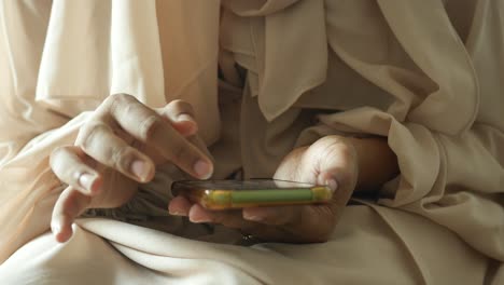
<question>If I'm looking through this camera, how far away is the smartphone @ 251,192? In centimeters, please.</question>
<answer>105</answer>
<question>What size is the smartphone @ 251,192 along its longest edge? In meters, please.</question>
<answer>0.14</answer>
